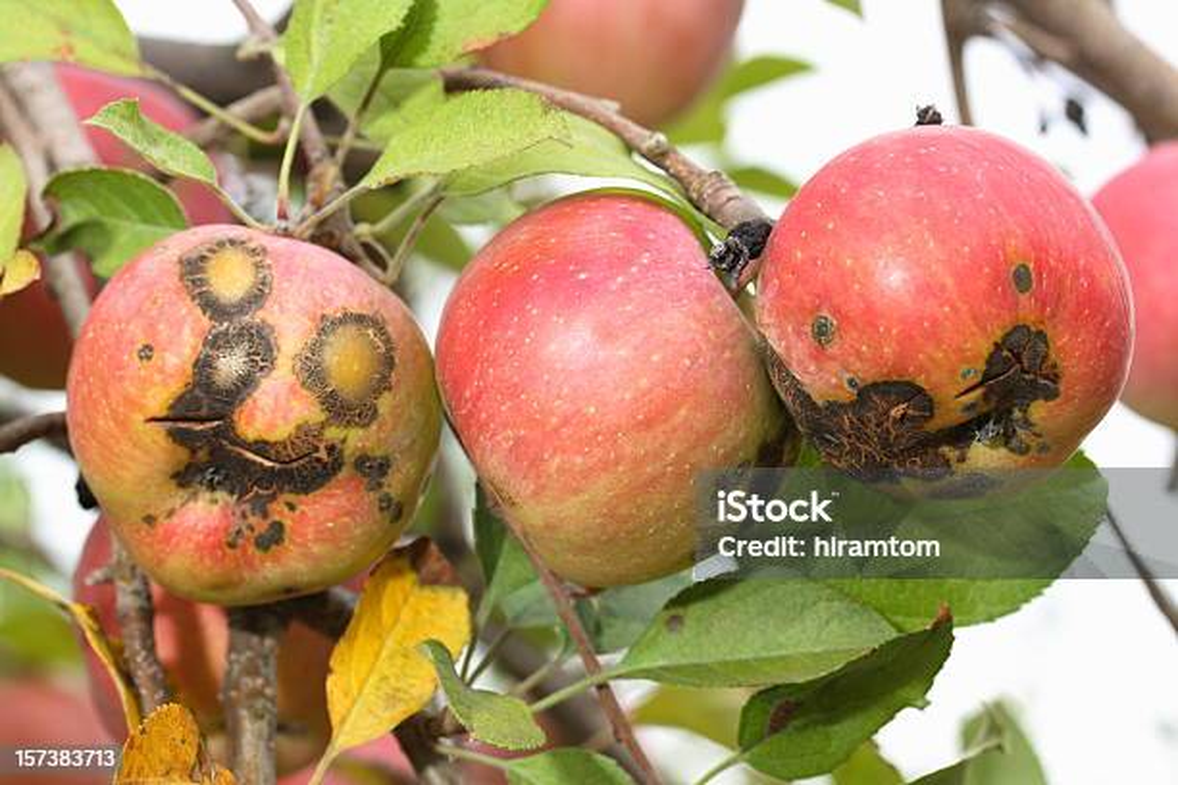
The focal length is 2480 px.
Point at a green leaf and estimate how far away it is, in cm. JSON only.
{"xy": [753, 635], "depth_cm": 48.0}
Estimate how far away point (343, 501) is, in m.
0.463
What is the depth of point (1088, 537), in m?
0.494
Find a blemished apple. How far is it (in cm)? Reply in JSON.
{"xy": [603, 383], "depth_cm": 44.4}
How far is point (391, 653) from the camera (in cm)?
48.5
